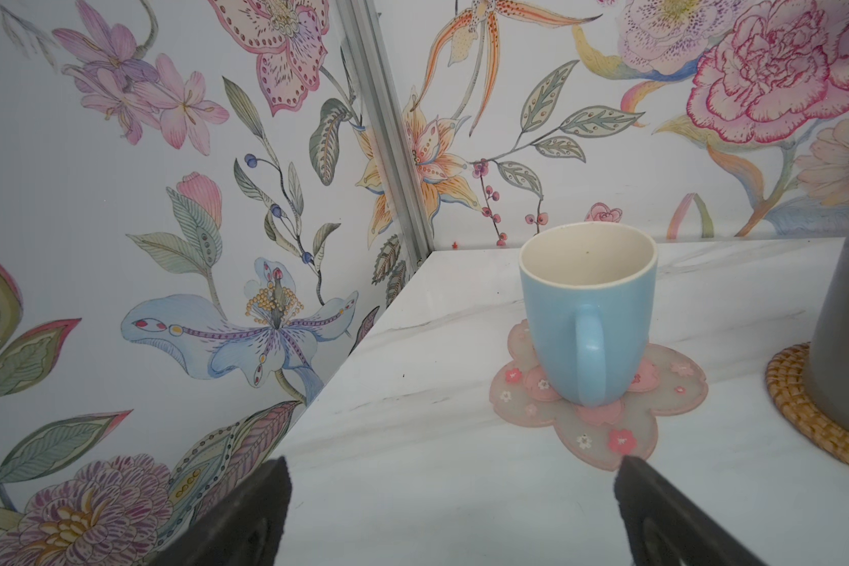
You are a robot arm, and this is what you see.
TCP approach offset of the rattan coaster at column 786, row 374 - 118 millimeters.
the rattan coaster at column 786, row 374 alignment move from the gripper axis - 228 millimeters to the right, 67 millimeters down.
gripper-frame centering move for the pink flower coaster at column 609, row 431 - 107 millimeters to the right, 97 millimeters down.
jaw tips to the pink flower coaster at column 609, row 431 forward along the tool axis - 101 millimeters.
